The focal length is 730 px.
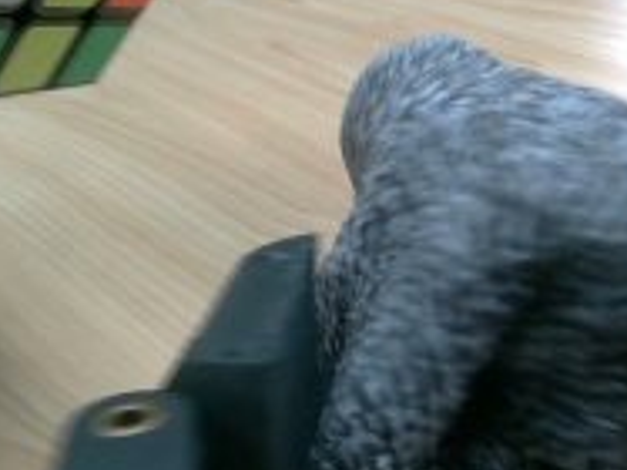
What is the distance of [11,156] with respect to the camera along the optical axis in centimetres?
35.9

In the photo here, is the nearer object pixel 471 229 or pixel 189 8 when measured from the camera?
pixel 471 229

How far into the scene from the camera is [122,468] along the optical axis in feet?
0.209

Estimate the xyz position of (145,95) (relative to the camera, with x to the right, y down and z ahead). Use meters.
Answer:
(-0.084, -0.072, 0.391)

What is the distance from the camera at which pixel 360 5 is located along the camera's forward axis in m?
0.457

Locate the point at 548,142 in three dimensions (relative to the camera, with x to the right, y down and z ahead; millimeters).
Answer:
(29, -11, 86)

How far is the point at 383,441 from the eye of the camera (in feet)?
0.265

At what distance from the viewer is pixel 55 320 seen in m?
0.255

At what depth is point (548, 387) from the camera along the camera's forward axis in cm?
8.4

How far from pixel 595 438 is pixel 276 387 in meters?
0.039

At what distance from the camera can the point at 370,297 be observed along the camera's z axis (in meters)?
0.089

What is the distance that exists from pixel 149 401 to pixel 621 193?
5.5 cm

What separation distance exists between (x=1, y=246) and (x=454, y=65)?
230 mm

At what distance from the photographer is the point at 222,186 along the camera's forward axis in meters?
0.308

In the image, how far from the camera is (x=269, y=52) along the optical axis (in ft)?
1.359

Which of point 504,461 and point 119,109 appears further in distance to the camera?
point 119,109

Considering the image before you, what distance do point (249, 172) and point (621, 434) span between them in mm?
244

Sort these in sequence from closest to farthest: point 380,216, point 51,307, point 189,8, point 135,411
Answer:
point 135,411
point 380,216
point 51,307
point 189,8

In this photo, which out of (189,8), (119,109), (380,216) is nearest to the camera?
(380,216)

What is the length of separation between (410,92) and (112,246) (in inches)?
7.66

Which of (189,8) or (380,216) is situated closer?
(380,216)

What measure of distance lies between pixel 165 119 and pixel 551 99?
0.959ft

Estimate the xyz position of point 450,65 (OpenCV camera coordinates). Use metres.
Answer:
(0.023, -0.028, 0.119)
